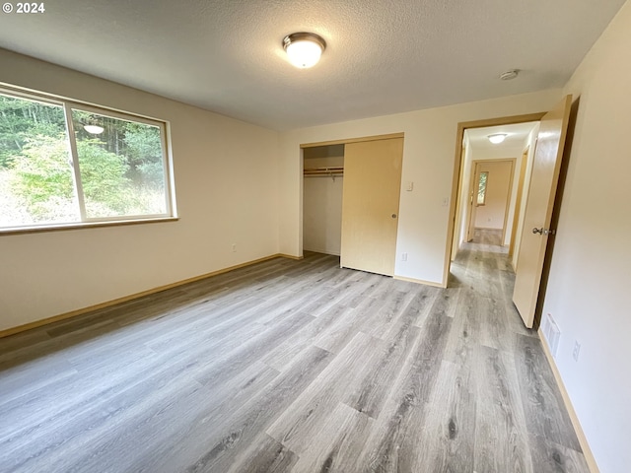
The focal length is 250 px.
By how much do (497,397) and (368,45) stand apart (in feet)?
8.24

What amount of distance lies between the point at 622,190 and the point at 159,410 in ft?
8.82

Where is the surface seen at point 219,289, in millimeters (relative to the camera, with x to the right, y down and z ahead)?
(-1224, 672, 3201)

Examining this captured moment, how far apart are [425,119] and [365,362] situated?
9.70ft

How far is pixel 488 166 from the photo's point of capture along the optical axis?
811 centimetres

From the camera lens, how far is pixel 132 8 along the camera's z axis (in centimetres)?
148

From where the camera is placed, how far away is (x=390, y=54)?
1941 millimetres

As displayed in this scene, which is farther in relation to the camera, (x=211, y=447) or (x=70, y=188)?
(x=70, y=188)

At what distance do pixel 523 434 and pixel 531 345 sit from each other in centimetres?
107

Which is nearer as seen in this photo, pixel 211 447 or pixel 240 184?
pixel 211 447

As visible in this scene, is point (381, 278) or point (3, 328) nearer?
point (3, 328)

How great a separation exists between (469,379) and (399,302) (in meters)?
1.21

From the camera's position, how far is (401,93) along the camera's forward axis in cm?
268

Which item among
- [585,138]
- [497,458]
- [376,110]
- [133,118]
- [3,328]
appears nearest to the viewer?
[497,458]

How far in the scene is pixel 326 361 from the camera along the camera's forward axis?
1.87 m

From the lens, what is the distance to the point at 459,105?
9.77ft

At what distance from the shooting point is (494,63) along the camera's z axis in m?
2.04

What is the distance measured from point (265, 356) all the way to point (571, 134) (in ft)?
9.92

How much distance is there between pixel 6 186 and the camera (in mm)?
2066

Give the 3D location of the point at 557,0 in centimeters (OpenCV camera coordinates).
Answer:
(132, -129, 138)

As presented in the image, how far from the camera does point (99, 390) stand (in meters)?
1.58

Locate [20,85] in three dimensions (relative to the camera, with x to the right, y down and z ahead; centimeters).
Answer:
(-236, -121, 201)

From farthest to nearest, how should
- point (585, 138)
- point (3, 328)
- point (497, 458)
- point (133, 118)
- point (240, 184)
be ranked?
point (240, 184) > point (133, 118) > point (3, 328) > point (585, 138) > point (497, 458)
